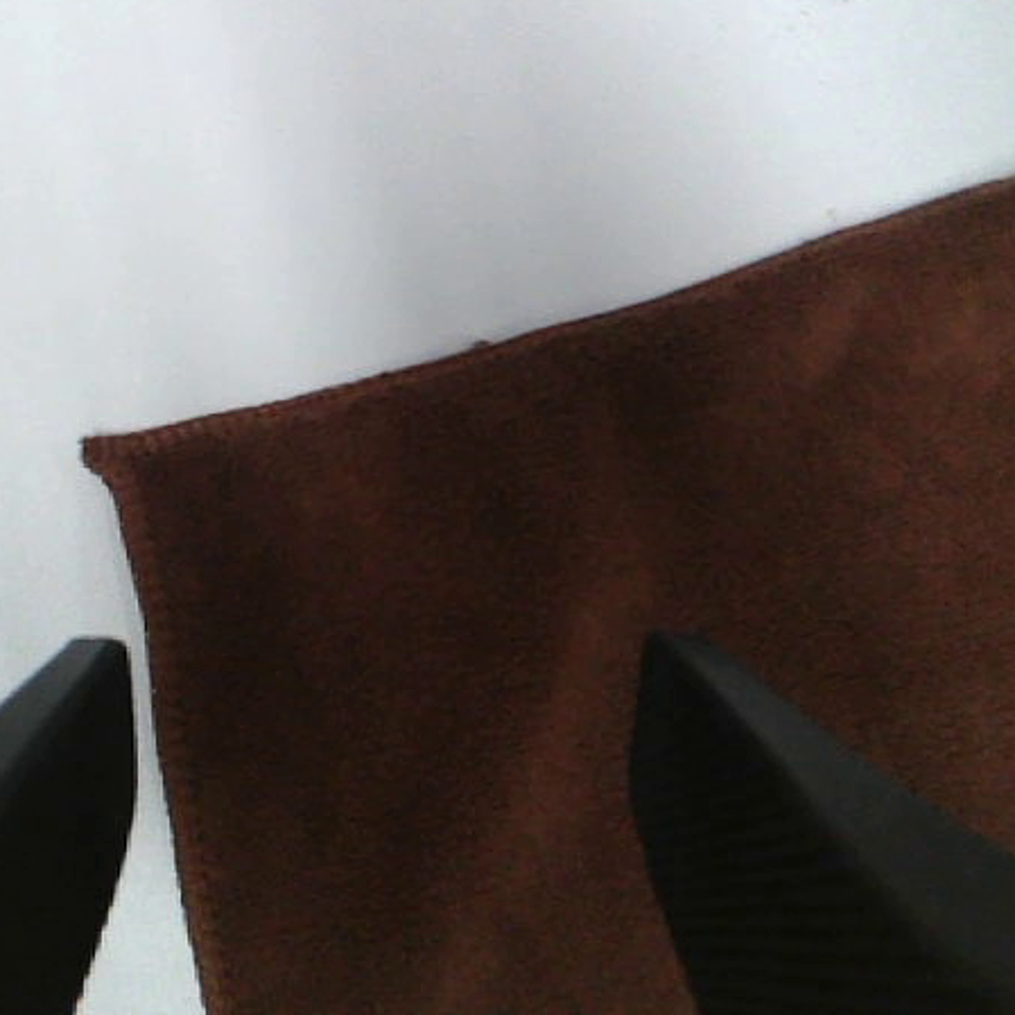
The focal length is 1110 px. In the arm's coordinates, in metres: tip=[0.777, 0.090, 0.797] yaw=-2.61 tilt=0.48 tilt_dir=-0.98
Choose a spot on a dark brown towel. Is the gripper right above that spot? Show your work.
Dark brown towel: pixel (823, 460)
Spot straight below the gripper: (383, 653)
Error right in the picture ≈ 0.076 m
Error up in the picture ≈ 0.034 m
Picture right, in the arm's axes = (cos(yaw), sin(yaw)) = (cos(-2.61), sin(-2.61)) = (-0.862, -0.507)
Picture up, in the arm's axes = (-sin(yaw), cos(yaw)) = (0.507, -0.862)
Move = error right · picture right + error up · picture up = 0.076 · (-0.862, -0.507) + 0.034 · (0.507, -0.862) = (-0.048, -0.068) m
Goal = tip + move = (0.777, 0.090) + (-0.048, -0.068) = (0.729, 0.022) m
Length of the move = √((-0.048)² + (-0.068)²) = 0.083 m
Lined up (within 0.02 m)? 0.083 ≥ 0.02, so no
